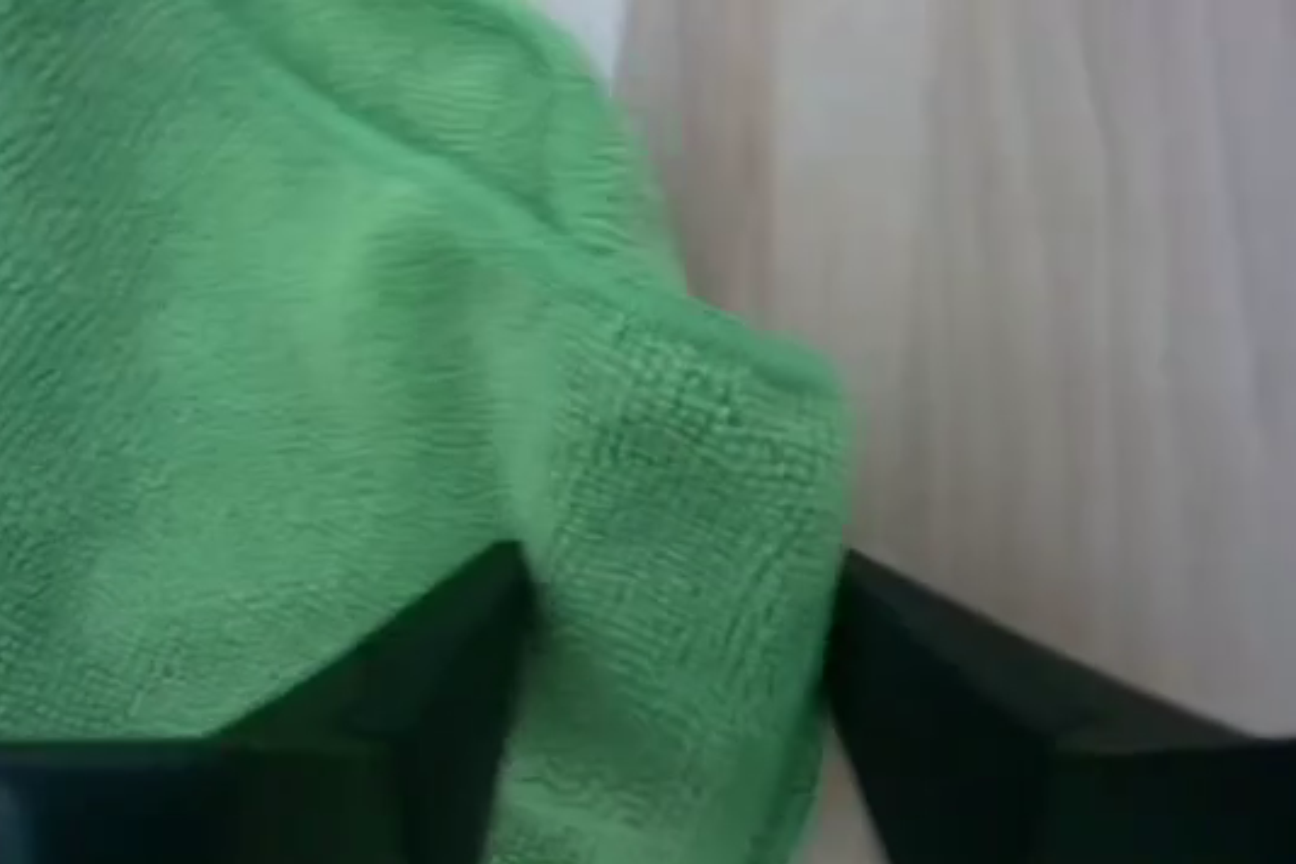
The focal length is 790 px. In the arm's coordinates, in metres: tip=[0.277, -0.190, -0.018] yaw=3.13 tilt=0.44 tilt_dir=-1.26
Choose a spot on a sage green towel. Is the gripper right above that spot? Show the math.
Sage green towel: at (263, 336)
Spot straight below the gripper: (668, 580)
Gap right in the picture ≈ -0.054 m
Gap up in the picture ≈ 0.033 m
Picture right, in the arm's axes = (cos(yaw), sin(yaw)) = (cos(3.13), sin(3.13)) = (-1.000, 0.012)
Picture up, in the arm's axes = (-sin(yaw), cos(yaw)) = (-0.012, -1.000)
Move = gap right · picture right + gap up · picture up = -0.054 · (-1.000, 0.012) + 0.033 · (-0.012, -1.000) = (0.054, -0.034) m
Goal = tip + move = (0.277, -0.190) + (0.054, -0.034) = (0.331, -0.224) m
Distance to move = √(0.054² + (-0.034)²) = 0.064 m
Lined up (within 0.02 m)? 0.064 ≥ 0.02, so no
